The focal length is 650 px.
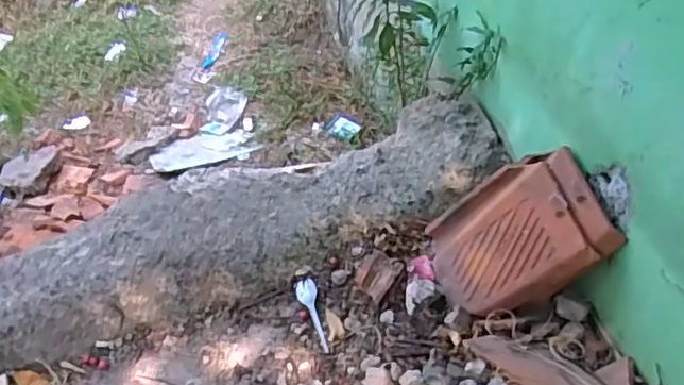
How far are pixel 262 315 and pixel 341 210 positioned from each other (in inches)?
10.07

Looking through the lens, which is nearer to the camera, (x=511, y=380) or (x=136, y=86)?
(x=511, y=380)

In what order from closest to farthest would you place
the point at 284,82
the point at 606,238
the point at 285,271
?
the point at 606,238, the point at 285,271, the point at 284,82

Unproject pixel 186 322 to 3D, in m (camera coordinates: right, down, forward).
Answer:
(-0.285, 0.238, 1.180)

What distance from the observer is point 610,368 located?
40.62 inches

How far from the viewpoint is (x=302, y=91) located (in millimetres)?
2285

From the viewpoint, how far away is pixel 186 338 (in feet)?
3.82

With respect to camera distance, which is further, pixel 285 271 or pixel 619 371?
pixel 285 271

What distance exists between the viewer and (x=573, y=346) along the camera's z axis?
3.520 feet

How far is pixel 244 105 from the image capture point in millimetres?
2430

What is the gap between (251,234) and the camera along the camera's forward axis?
49.10 inches

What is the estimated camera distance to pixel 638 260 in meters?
0.95

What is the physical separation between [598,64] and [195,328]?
804 mm

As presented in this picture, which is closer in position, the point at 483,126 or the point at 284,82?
the point at 483,126

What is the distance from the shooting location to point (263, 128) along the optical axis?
2246 mm

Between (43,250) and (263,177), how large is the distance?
1.491ft

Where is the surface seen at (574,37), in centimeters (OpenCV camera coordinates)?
(35.3, -23.5, 99.1)

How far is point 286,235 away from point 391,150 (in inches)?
11.28

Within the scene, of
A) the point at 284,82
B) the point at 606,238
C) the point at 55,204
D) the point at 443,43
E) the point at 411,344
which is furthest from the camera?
the point at 284,82

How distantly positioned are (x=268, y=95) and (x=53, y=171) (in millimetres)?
769

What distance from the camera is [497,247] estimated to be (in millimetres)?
1107

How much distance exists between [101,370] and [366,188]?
595mm

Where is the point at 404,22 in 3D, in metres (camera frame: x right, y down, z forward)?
(0.147, -0.401, 1.535)
